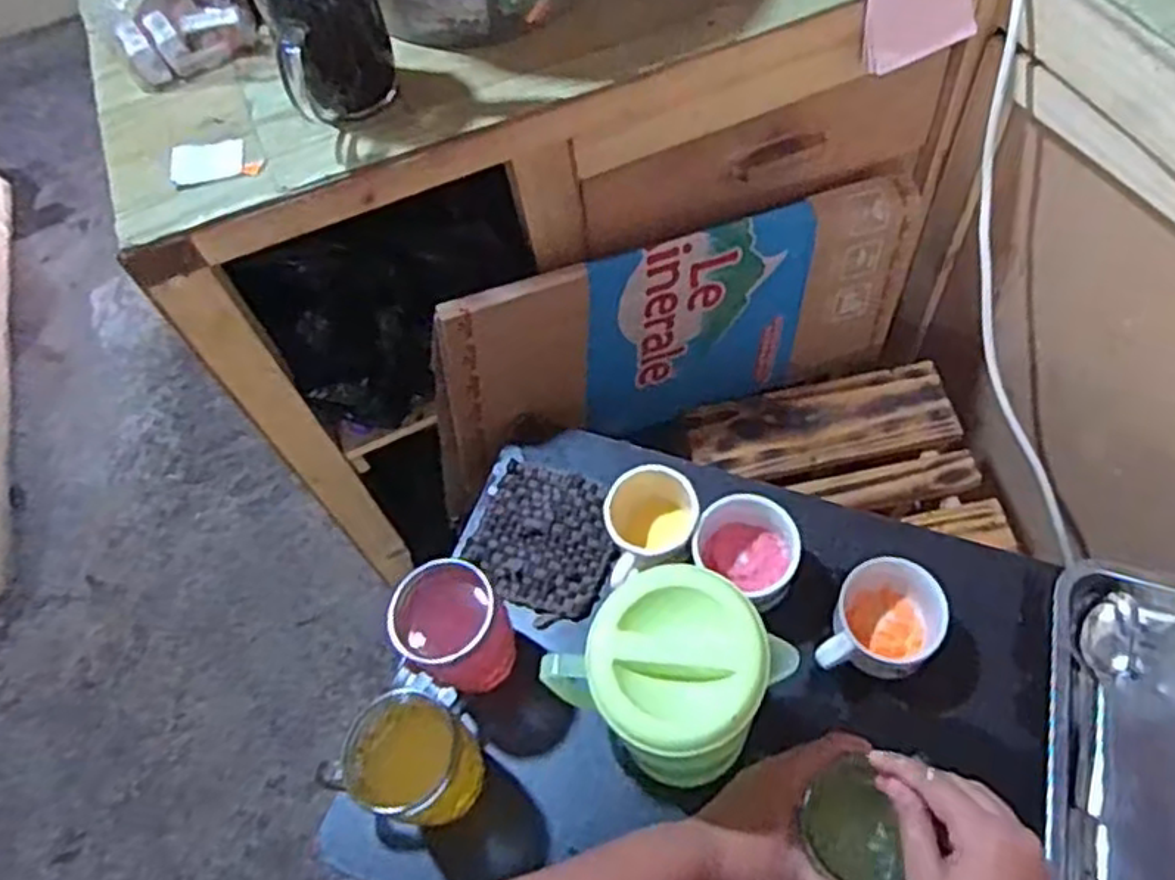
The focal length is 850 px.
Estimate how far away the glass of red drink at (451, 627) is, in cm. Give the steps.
Edge pixels: (458, 559), (458, 694)
True size ≈ 10.5 cm
Apparent size = 694 - 559 = 135 px
Distance = focal length · true size / apparent size = 850 · 10.5 / 135 = 66.1 cm
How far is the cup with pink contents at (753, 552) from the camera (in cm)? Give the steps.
Edge pixels: (704, 510), (796, 574)
True size ≈ 9.6 cm
Apparent size = √((796 - 704)² + (574 - 510)²) = 112 px
Distance = focal length · true size / apparent size = 850 · 9.6 / 112 = 72.9 cm
